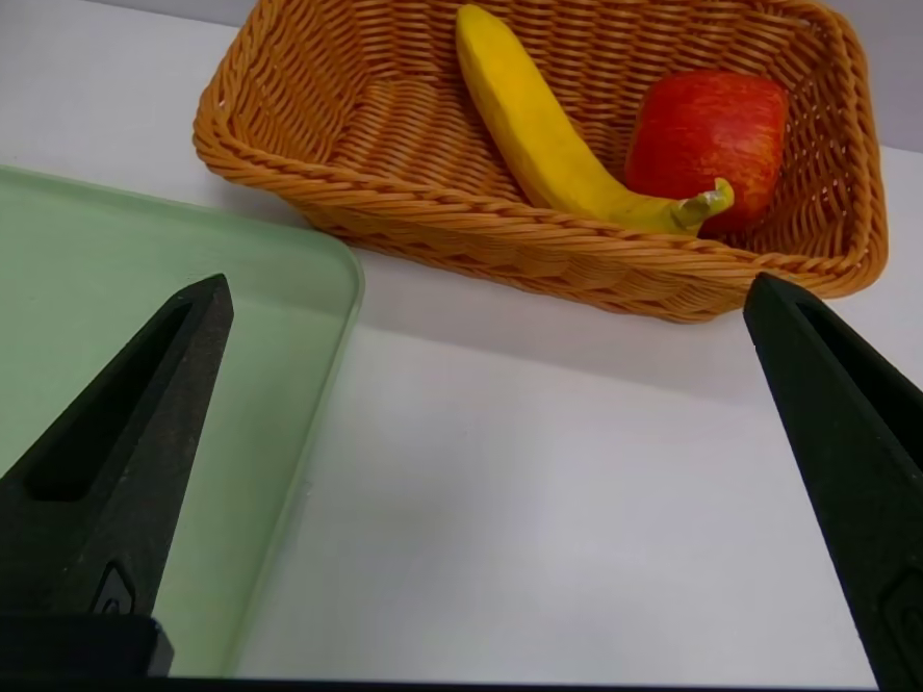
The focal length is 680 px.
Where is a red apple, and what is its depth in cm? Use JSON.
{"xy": [711, 124], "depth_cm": 29.5}
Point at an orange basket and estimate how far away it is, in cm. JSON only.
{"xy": [336, 119], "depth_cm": 38.8}
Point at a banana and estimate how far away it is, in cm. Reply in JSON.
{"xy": [568, 183], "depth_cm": 33.4}
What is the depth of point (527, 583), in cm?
27.6
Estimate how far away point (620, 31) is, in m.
0.374
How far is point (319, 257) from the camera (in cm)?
35.3
